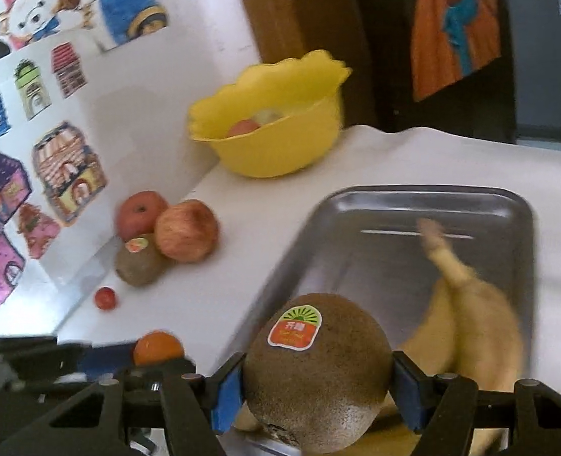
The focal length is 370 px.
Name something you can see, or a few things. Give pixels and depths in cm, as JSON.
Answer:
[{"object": "kiwi", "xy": [315, 376], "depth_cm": 10.7}]

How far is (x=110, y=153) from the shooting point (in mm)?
433

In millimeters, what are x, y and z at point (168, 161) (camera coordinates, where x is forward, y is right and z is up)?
(515, -159, 96)

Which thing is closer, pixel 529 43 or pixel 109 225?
pixel 109 225

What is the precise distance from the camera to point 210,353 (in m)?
0.29

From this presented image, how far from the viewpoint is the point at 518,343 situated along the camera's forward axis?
0.16m

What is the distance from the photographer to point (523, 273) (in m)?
0.23

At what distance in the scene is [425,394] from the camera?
8.8 centimetres

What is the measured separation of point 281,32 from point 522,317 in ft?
1.60

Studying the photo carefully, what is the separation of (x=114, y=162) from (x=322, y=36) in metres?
0.37

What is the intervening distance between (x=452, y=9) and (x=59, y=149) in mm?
947

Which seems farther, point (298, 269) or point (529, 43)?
point (529, 43)

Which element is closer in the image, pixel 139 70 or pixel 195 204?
pixel 195 204

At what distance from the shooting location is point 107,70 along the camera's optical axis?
41.2 centimetres

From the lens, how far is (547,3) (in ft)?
3.66

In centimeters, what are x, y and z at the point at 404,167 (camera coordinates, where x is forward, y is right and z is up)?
(42.0, 14.3, 7.2)

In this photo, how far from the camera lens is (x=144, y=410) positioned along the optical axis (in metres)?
0.08

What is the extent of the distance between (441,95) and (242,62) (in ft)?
1.87
